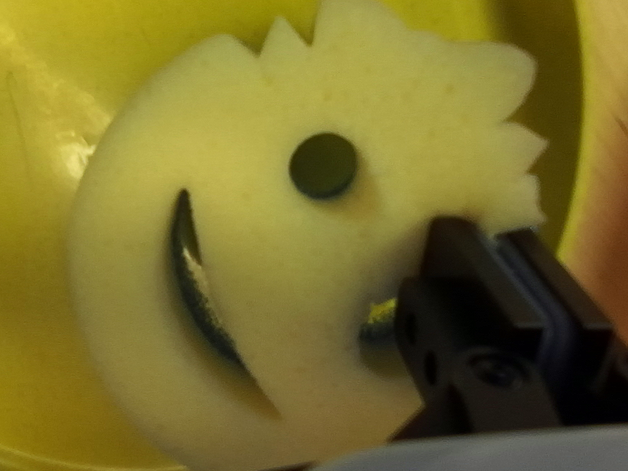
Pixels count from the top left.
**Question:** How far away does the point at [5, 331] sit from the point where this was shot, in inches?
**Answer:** Its depth is about 9.1 inches.

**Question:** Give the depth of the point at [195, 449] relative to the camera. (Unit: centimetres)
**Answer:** The camera is 16.9 centimetres from the point at [195, 449].

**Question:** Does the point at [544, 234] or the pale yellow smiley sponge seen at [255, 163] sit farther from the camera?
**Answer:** The point at [544, 234].

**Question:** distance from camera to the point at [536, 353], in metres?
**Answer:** That's 0.125 metres.

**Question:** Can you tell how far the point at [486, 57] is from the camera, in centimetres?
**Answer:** 15.7 centimetres.

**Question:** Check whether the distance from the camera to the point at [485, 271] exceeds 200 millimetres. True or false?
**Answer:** false

